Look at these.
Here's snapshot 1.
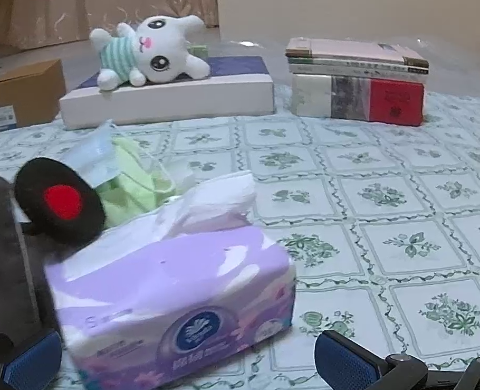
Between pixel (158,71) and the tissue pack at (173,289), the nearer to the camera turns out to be the tissue pack at (173,289).
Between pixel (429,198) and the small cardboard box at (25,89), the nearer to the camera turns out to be pixel (429,198).
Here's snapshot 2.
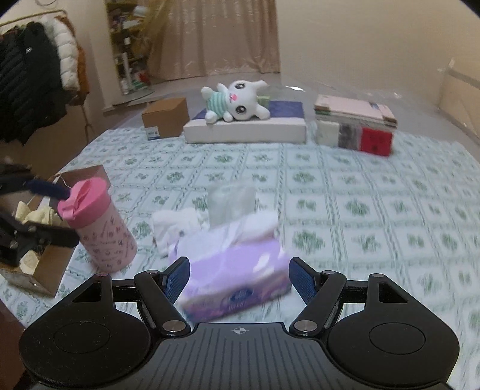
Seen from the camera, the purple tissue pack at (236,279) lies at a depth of 23 centimeters.
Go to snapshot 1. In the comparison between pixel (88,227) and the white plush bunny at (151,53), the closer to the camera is pixel (88,227).
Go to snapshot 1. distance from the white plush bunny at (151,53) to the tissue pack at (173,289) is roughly 50 centimeters
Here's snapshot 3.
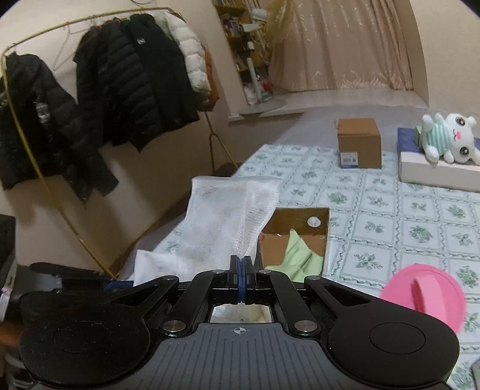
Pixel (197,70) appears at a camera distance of 92 centimeters.
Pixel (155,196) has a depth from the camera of 149 centimeters.
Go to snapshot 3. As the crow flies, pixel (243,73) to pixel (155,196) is 129 centimeters.
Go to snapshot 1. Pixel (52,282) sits 20 centimeters from the camera.
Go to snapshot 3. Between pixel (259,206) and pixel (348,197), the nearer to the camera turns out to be pixel (259,206).
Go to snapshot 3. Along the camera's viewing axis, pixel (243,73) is 173 centimeters out.
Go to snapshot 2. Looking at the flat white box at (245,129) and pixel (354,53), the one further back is pixel (354,53).
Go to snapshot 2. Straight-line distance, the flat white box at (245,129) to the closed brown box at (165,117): 29 centimeters.
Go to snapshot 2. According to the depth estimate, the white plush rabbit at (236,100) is 57 centimeters from the camera.
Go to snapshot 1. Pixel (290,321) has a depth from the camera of 25 centimeters.
